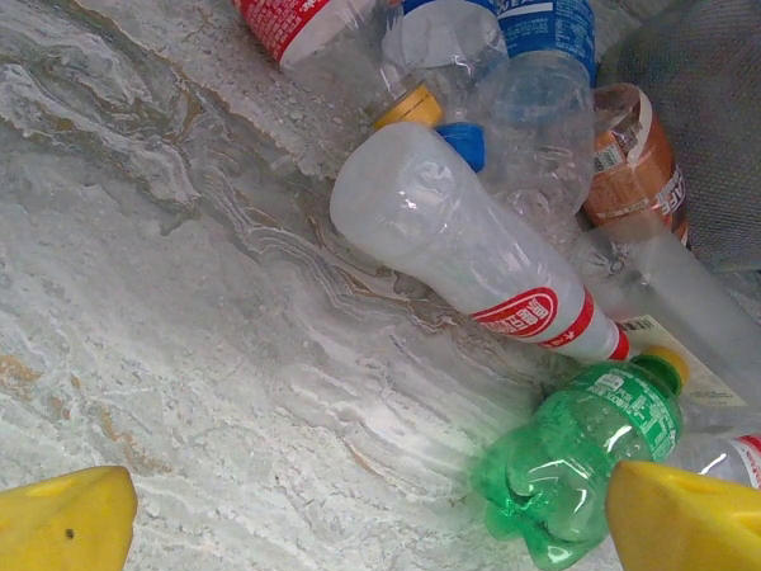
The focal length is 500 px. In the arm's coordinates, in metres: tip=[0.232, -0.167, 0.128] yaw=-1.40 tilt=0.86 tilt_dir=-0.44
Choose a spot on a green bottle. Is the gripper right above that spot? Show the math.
Green bottle: at (542, 476)
Where the gripper would land: (198, 455)
Error right in the picture ≈ 0.135 m
Error up in the picture ≈ -0.012 m
Picture right, in the arm's axes = (cos(yaw), sin(yaw)) = (cos(-1.40), sin(-1.40)) = (0.170, -0.985)
Picture up, in the arm's axes = (-sin(yaw), cos(yaw)) = (0.985, 0.170)
Move = error right × picture right + error up × picture up = 0.135 × (0.170, -0.985) + (-0.012) × (0.985, 0.170) = (0.011, -0.135) m
Goal = tip + move = (0.232, -0.167) + (0.011, -0.135) = (0.243, -0.302) m
Distance to move = √(0.011² + (-0.135)²) = 0.135 m
Lined up (within 0.02 m)? 0.135 ≥ 0.02, so no
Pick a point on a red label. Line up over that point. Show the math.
Red label: at (528, 314)
Where the gripper would land: (198, 455)
Error right in the picture ≈ 0.133 m
Error up in the picture ≈ 0.060 m
Picture right, in the arm's axes = (cos(yaw), sin(yaw)) = (cos(-1.40), sin(-1.40)) = (0.170, -0.985)
Picture up, in the arm's axes = (-sin(yaw), cos(yaw)) = (0.985, 0.170)
Move = error right × picture right + error up × picture up = 0.133 × (0.170, -0.985) + 0.060 × (0.985, 0.170) = (0.082, -0.121) m
Goal = tip + move = (0.232, -0.167) + (0.082, -0.121) = (0.314, -0.288) m
Distance to move = √(0.082² + (-0.121)²) = 0.146 m
Lined up already (within 0.02 m)? 0.146 ≥ 0.02, so no
